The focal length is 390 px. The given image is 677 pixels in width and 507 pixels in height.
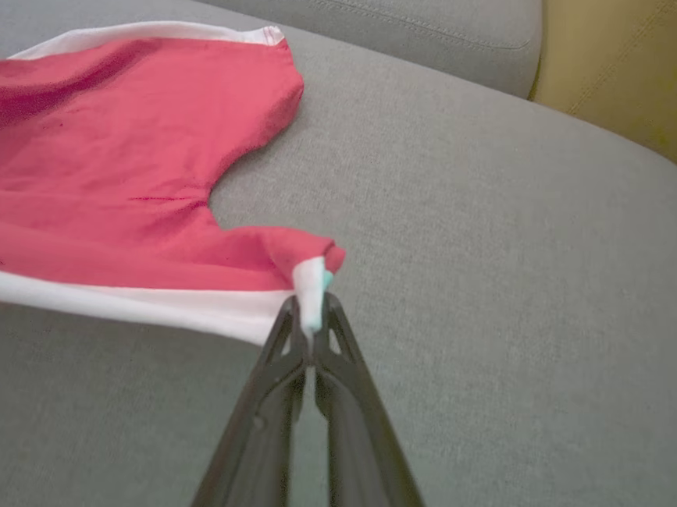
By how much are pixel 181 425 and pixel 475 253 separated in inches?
9.22

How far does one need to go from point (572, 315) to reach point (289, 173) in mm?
237

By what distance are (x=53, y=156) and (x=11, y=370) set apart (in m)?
0.14

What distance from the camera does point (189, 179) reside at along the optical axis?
26.1 cm

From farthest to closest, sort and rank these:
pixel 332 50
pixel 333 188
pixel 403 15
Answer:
pixel 403 15, pixel 332 50, pixel 333 188

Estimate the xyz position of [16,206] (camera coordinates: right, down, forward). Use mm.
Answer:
(-193, -29, 215)

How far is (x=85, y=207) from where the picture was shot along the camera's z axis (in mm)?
226

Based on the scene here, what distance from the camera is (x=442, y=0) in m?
0.55

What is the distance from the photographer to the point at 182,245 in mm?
226

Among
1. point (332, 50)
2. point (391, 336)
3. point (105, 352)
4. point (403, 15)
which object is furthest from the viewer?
point (403, 15)

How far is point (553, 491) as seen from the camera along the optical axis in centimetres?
23.0

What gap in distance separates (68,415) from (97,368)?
28 mm

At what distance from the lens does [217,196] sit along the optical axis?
0.28 meters

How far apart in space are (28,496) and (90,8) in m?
0.43

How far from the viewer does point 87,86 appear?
287 millimetres

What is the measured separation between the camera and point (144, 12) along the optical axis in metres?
0.38

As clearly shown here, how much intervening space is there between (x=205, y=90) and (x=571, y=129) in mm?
362

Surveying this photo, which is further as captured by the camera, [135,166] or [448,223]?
[448,223]

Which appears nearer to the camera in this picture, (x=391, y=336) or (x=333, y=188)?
(x=391, y=336)

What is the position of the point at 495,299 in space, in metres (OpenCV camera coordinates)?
(0.112, 0.033, 0.285)

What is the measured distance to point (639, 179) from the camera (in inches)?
16.28

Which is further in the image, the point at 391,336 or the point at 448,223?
the point at 448,223

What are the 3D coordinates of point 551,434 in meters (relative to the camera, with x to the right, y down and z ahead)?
(0.135, 0.115, 0.247)
